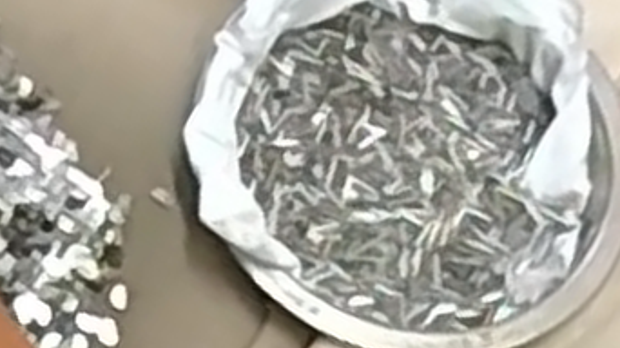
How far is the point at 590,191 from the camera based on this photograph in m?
0.41

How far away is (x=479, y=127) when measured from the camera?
41.0 centimetres

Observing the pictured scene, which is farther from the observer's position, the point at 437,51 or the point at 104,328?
the point at 437,51

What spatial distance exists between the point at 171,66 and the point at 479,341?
12.1cm

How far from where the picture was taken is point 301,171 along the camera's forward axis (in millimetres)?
397

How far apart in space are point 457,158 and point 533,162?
0.02 metres

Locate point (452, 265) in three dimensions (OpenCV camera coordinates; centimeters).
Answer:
(4.0, 2.6, 39.3)

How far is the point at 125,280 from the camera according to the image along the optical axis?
1.248 feet

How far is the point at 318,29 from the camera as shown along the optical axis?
0.41m

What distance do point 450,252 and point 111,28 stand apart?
121 millimetres

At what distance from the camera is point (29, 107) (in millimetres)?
393

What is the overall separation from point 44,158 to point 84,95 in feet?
0.08

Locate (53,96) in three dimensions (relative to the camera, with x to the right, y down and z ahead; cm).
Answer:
(-7.6, -2.3, 39.5)

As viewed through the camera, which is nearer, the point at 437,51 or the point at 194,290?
the point at 194,290

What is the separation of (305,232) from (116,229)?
5.4 cm

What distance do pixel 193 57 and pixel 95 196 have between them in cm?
5.5

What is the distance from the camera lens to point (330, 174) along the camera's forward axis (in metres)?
0.40

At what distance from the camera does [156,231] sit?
0.39 m

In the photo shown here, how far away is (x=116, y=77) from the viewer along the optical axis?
40.1 cm

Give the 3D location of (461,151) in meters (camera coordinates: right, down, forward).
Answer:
(0.044, -0.007, 0.405)
